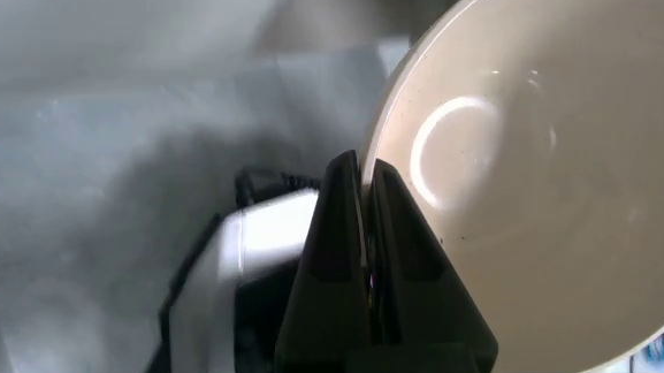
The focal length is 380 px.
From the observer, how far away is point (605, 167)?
0.176m

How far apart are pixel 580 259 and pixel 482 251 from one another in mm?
46

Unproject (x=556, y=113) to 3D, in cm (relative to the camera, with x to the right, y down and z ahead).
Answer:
(10.6, -3.5, 17.6)

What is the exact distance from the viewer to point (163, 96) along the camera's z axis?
644mm

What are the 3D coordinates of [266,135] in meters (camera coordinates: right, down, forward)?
(-0.128, -0.100, 0.735)

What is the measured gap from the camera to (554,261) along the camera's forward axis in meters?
0.182

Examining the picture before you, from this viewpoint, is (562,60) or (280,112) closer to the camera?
(562,60)

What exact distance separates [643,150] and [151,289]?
72.9cm

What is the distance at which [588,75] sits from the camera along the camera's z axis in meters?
0.163

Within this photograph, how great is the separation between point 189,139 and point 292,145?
0.198 m

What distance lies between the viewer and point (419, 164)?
0.171 meters

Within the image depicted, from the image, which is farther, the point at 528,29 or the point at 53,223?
the point at 53,223

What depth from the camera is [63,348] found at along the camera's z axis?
62.9cm

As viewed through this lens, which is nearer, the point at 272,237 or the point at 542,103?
the point at 542,103

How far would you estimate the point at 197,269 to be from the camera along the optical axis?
19.89 inches

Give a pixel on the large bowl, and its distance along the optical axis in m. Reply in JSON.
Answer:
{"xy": [542, 170], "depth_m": 0.184}

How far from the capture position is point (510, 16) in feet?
0.466

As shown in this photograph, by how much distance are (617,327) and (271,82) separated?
66.6 cm
